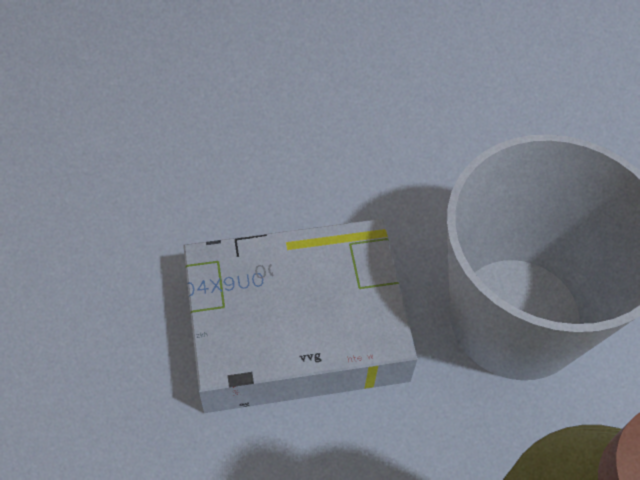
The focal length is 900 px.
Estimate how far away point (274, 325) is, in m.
0.36
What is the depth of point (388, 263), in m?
0.38
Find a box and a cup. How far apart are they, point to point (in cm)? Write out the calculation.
Box: pixel (297, 315), depth ≈ 36.6 cm
Cup: pixel (542, 253), depth ≈ 39.9 cm
Offset in the image plane ≈ 11.1 cm
Depth offset = 39.9 - 36.6 = 3.3 cm
Distance = sqrt(offset in the image plane^2 + depth offset^2) = sqrt(11.1^2 + 3.3^2) = 11.6 cm
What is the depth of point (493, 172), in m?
0.35
